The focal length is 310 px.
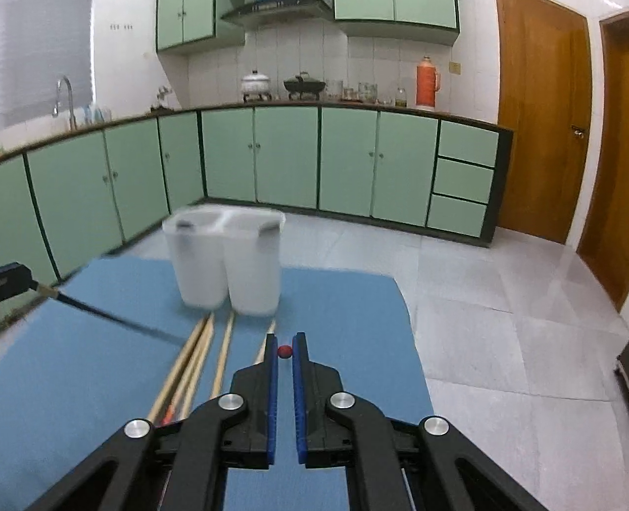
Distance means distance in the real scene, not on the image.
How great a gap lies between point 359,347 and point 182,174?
2.038 m

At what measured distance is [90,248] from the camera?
1.323 meters

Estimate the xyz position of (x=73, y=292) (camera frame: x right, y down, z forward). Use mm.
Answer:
(-414, 62, 402)

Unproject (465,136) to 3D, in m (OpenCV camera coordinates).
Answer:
(0.896, -0.691, 1.521)

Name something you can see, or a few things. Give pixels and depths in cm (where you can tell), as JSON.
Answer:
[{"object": "white two-cup utensil holder", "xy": [225, 264], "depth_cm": 36.6}, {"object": "blue mat", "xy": [36, 397]}, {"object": "dark-tipped chopstick", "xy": [120, 320]}]

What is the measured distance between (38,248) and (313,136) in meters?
1.708

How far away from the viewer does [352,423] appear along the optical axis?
0.202ft

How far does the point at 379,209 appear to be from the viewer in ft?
6.302

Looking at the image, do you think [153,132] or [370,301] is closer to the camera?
[370,301]

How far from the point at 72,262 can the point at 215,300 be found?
1.401 metres

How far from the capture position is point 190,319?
376 mm

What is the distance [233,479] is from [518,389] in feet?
3.452

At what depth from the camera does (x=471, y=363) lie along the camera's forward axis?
0.952 metres

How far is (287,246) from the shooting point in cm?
168.2

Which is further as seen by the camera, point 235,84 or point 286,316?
point 235,84

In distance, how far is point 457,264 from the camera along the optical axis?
1.582 meters

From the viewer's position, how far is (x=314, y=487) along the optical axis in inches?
7.78

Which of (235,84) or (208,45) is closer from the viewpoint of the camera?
(208,45)
